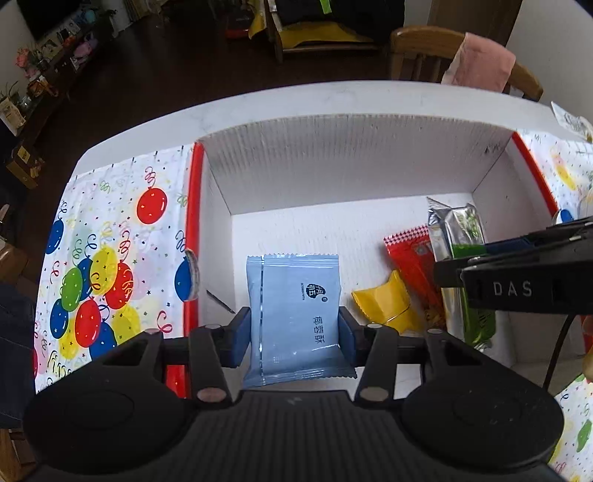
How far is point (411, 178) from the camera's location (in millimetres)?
247

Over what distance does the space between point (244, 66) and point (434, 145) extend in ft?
5.996

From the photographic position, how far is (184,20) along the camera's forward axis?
2.221 meters

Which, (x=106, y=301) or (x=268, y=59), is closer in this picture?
(x=106, y=301)

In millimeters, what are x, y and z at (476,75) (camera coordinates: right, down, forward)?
(463, -435, 487)

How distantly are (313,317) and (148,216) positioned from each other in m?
0.233

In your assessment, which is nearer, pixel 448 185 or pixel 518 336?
pixel 518 336

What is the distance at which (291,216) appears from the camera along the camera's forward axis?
271mm

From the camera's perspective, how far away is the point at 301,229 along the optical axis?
0.871 ft

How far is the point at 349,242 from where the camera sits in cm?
25.8

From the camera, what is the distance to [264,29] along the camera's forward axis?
4.981 ft

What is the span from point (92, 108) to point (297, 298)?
2473 millimetres

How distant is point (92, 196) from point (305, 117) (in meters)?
0.306

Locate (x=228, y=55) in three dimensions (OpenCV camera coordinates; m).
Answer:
(-0.487, -1.431, 1.670)

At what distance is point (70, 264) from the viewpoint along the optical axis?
0.263m

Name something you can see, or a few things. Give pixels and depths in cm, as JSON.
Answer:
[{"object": "light blue snack packet", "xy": [296, 315], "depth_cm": 14.6}, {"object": "white table", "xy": [296, 108], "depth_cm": 33.9}, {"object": "balloon-print cloth", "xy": [103, 241], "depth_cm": 27.3}, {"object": "open white box", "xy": [352, 159], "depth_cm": 22.0}]

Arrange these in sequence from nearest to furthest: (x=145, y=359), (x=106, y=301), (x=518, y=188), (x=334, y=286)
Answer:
1. (x=145, y=359)
2. (x=334, y=286)
3. (x=518, y=188)
4. (x=106, y=301)

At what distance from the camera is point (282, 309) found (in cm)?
14.8
